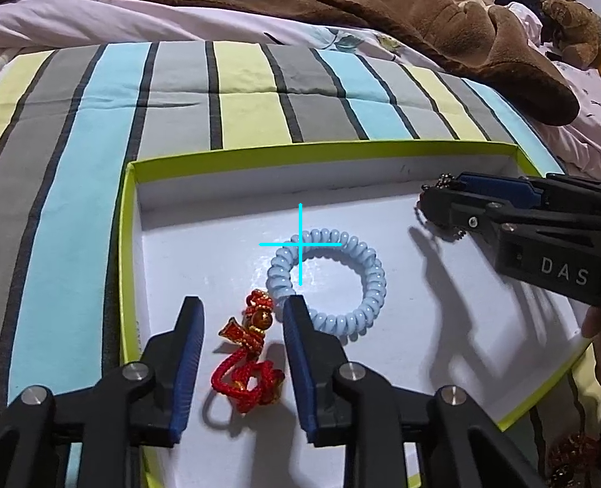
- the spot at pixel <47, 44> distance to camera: 0.327 metres.
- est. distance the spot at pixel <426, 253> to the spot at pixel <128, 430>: 0.169 metres.
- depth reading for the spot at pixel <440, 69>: 0.466 metres.
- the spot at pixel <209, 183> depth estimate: 0.158 metres.
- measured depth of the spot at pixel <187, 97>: 0.218 metres.
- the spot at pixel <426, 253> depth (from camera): 0.185 metres.
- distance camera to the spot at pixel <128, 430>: 0.057 metres.
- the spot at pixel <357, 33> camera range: 0.456 metres.
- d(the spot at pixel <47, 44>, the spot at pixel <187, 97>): 0.345 metres.
